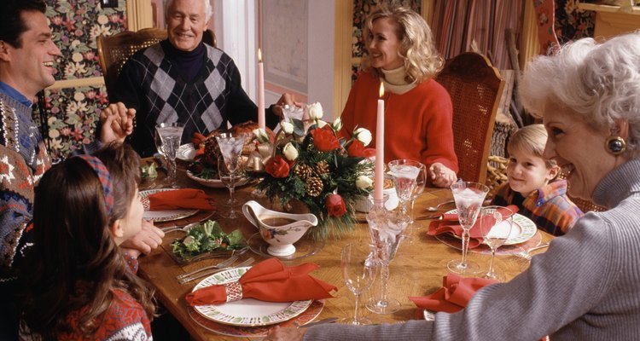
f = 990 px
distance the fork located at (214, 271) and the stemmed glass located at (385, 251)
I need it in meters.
0.42 m
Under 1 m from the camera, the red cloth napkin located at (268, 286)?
no
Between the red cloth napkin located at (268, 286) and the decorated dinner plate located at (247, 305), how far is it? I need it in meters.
0.07 m
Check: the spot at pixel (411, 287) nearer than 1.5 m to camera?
no
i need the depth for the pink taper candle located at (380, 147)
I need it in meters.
2.32 m
